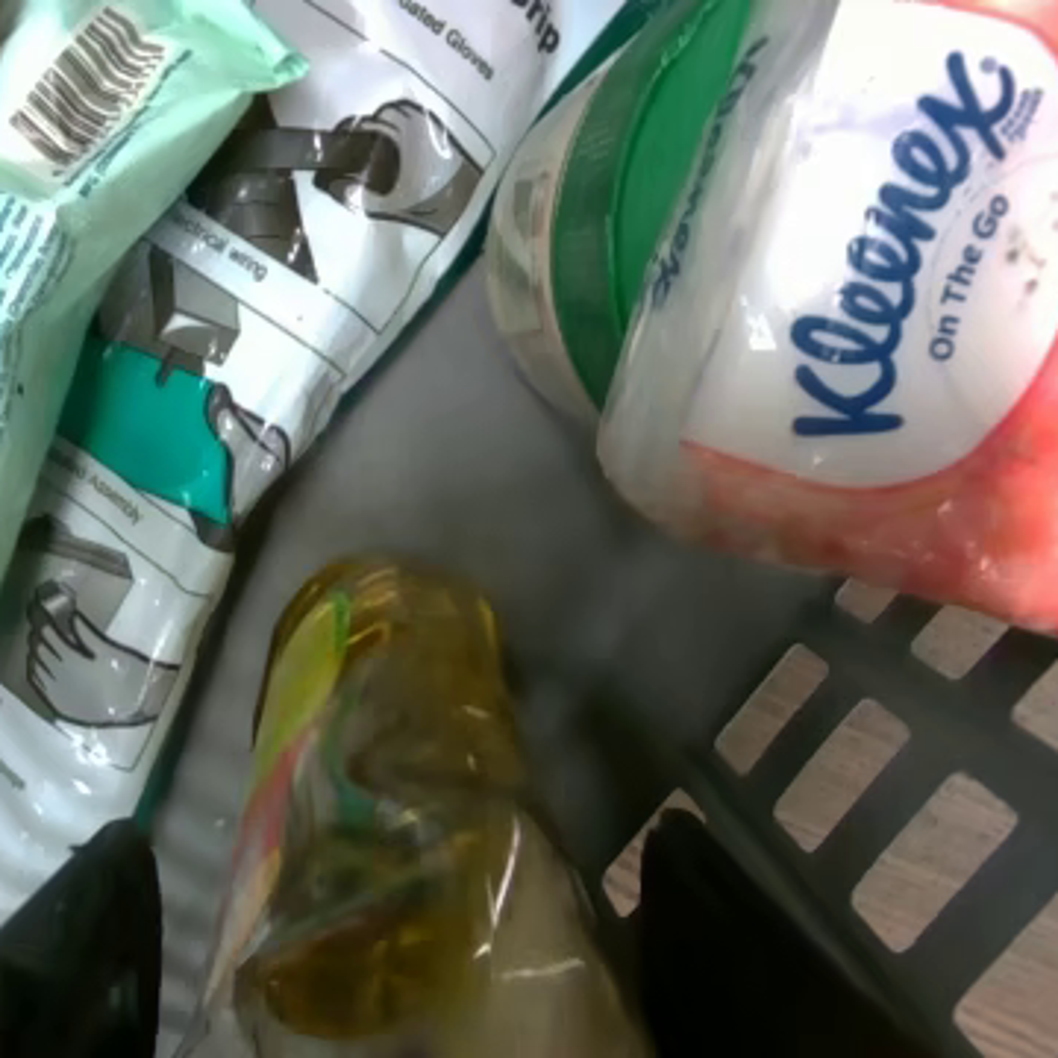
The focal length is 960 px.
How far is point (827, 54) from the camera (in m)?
0.071
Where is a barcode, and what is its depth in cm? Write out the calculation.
Location: (104, 72)
Opposite edges: (57, 62), (122, 117)
Size in the image = √((122 - 57)² + (117 - 62)²) = 85 px
Physical size ≈ 1.2 cm
Distance = focal length · physical size / size in the image = 960 · 1.2 / 85 = 13.6 cm
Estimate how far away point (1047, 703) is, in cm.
13.1
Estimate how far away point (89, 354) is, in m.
0.170
